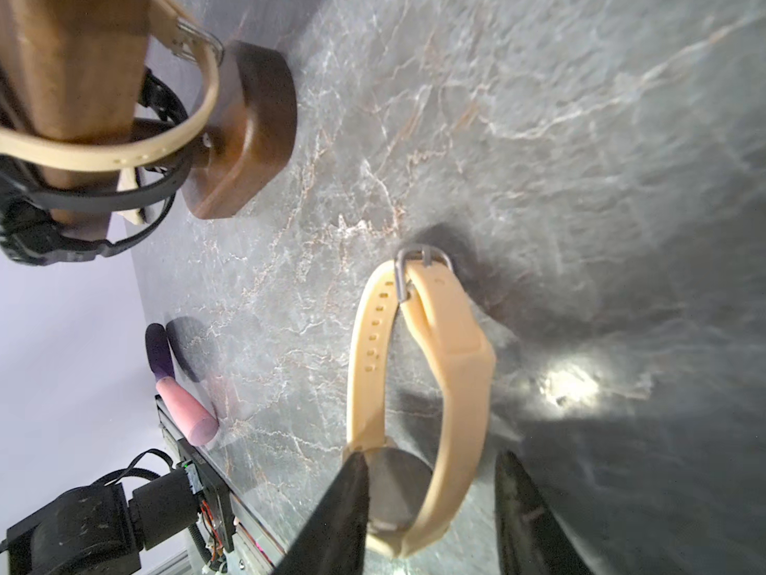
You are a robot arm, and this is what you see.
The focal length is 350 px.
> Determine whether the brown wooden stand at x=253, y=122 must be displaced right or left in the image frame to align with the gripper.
Right.
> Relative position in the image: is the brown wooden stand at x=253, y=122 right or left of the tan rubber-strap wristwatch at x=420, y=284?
Left.
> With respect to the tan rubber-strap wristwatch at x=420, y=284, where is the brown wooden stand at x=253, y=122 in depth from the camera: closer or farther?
Farther.
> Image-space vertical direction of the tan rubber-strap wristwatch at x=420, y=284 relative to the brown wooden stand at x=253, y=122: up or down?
Down.
